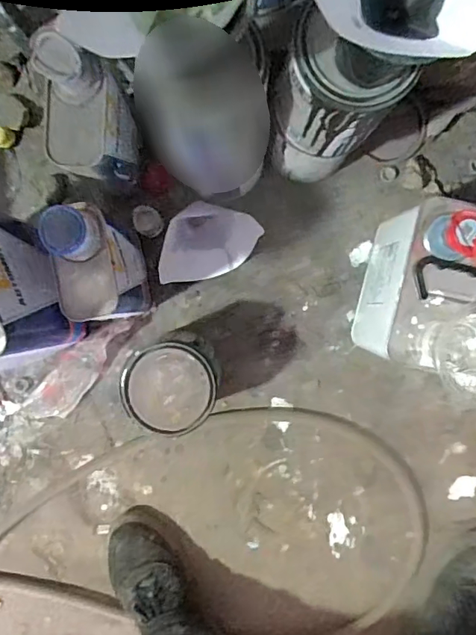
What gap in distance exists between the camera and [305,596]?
0.706 meters

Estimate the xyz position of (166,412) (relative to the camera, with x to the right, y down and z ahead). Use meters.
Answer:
(-0.079, 0.103, 0.553)

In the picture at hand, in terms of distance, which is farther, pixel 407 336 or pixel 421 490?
pixel 421 490

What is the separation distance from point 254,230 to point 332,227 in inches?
4.50

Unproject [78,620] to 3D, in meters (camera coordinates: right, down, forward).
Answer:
(-0.222, 0.421, 0.703)

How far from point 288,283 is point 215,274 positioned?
10.0 centimetres

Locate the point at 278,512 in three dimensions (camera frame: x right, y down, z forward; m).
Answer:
(0.057, 0.272, 0.704)

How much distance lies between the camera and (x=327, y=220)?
67.5cm

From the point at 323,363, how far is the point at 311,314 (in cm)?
6.9

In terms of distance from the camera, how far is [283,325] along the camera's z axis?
0.688m

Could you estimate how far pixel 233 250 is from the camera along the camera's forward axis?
2.220ft

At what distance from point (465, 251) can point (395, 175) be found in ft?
0.751

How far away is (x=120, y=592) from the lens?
67.0cm

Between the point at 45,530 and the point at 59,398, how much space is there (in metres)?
0.185

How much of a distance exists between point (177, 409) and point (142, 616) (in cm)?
29.1

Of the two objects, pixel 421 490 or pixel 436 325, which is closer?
pixel 436 325

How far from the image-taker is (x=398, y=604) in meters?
0.702

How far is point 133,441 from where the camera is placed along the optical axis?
0.709 metres

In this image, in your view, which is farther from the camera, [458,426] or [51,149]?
[458,426]

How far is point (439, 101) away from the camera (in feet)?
2.098

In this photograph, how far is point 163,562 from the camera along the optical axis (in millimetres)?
657
